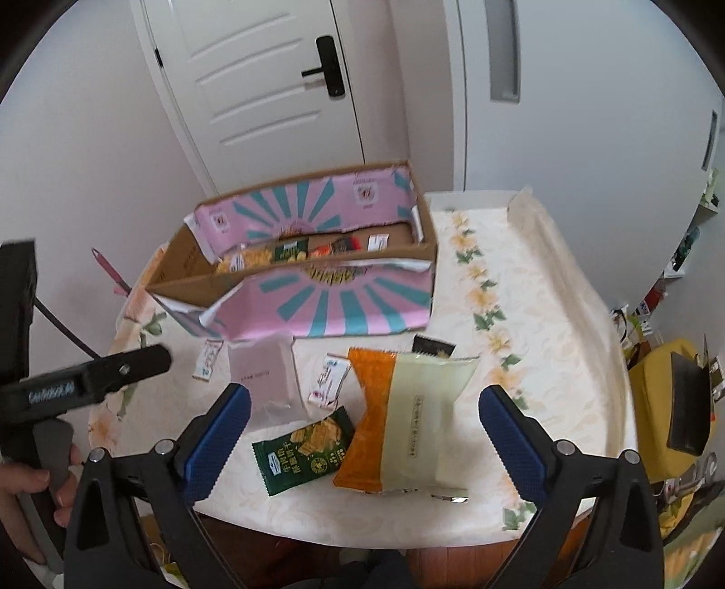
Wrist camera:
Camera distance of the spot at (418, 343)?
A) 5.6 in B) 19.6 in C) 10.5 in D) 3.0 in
C
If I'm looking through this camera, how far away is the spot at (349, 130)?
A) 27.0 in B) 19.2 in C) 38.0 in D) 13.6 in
C
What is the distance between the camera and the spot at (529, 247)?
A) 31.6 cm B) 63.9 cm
A
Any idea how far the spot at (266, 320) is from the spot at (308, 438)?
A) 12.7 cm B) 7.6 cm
A
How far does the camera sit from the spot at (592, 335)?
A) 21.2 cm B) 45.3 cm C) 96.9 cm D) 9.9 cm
A
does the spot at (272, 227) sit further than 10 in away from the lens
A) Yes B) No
A
